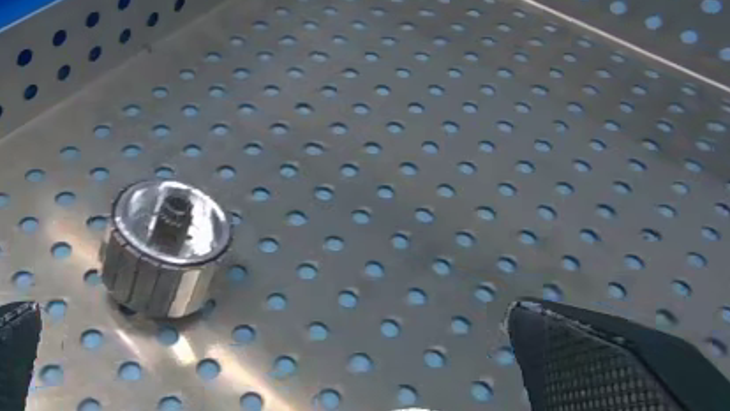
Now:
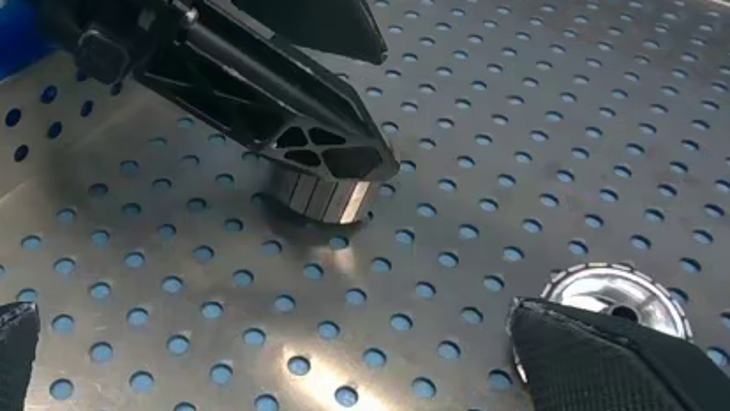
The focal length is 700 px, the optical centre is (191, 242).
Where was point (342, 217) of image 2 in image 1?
[176, 312]
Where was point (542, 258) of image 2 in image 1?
[398, 367]
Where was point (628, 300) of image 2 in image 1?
out of view
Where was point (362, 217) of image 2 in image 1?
[207, 307]
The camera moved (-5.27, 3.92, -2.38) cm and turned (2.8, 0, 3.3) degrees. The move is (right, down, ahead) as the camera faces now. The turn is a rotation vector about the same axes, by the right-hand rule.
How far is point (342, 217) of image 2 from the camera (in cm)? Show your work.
In image 1: (176, 312)
Lens distortion: small
Without the rotation = (176, 312) rotated by (-2.8, 0, -3.3) degrees = (181, 347)
Disparity in x = 181 - 342 = -161 px
Pixels from centre = 181 - 191 = -10 px
Depth = (focal length * move right - pixels from centre * move ahead) / disparity = (700 * (-5.27) - (-10) * (-2.38)) / (-161) = (-3689 - 23.8) / (-161) = -3712.8 / (-161) = 23.1 cm
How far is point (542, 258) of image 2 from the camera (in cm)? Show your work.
In image 1: (398, 367)
Lens distortion: small
Without the rotation = (398, 367) rotated by (-2.8, 0, -3.3) degrees = (408, 390)
Disparity in x = 408 - 542 = -134 px
Pixels from centre = 408 - 191 = 217 px
Depth = (focal length * move right - pixels from centre * move ahead) / disparity = (700 * (-5.27) - 217 * (-2.38)) / (-134) = (-3689 - (-516.46)) / (-134) = -3172.54 / (-134) = 23.7 cm
